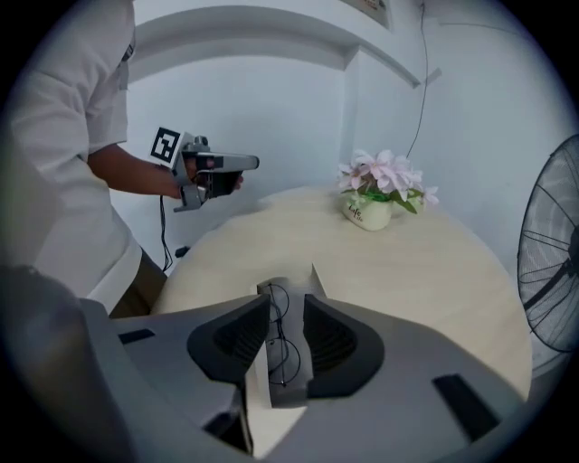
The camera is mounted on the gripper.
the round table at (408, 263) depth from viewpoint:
8.3 in
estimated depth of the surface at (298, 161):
28.7 in
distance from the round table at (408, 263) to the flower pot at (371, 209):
5.4 in
